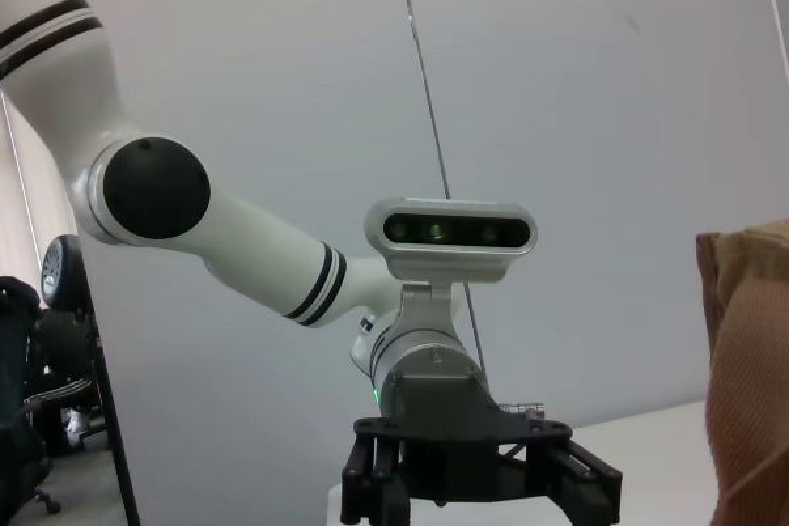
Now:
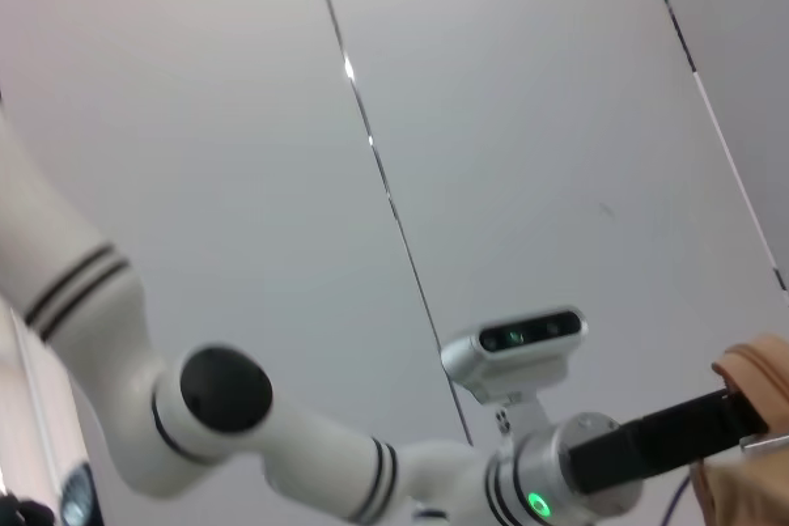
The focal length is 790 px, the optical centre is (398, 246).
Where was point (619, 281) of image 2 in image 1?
[631, 116]
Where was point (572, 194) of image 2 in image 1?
[599, 17]
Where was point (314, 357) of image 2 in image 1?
[310, 155]
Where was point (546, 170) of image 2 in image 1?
out of view
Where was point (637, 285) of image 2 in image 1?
[649, 123]
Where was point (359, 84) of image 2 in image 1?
out of view
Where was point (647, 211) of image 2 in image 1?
[673, 45]
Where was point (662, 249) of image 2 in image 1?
[682, 88]
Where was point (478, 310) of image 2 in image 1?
[483, 128]
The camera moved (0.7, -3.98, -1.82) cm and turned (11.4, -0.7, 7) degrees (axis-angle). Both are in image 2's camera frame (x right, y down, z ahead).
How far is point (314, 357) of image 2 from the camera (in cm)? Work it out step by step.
In image 1: (310, 155)
Lens distortion: small
With the camera's turn undone = (310, 155) rotated by (-11.4, 0.7, -7) degrees = (319, 323)
Parallax in y = 323 - 357 = -34 px
Pixels from centre = 323 - 246 = 77 px
Depth = (focal length · move down - pixels from centre · move ahead) / parallax = (790 · (-3.98) - 77 · (-1.82)) / (-34) = (-3144.2 - (-140.14)) / (-34) = -3004.06 / (-34) = 88.4 cm
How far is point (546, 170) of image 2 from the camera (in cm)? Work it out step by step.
In image 1: out of view, so can't triangulate
Depth ≈ 95.9 cm
